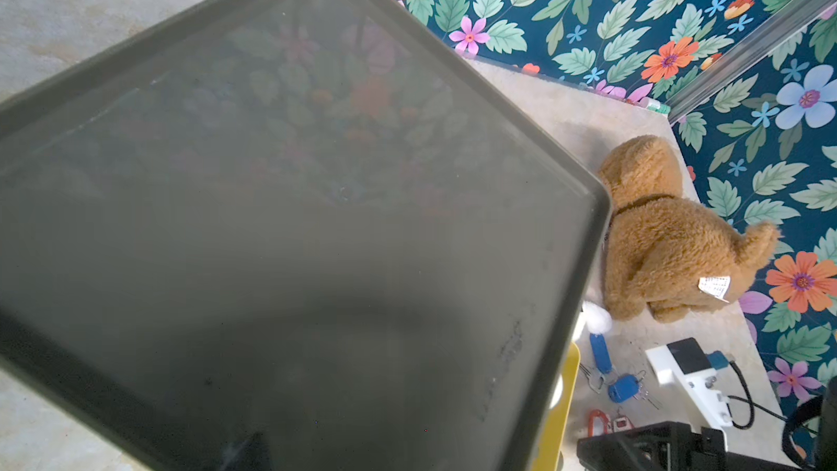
Q: Which way must you shift to be aligned with the brown teddy bear: left or right?
A: right
Q: Tell me whether the jaws would still fall short of the brown teddy bear once pushed 70 centimeters along their axis. (yes/no)
A: No.
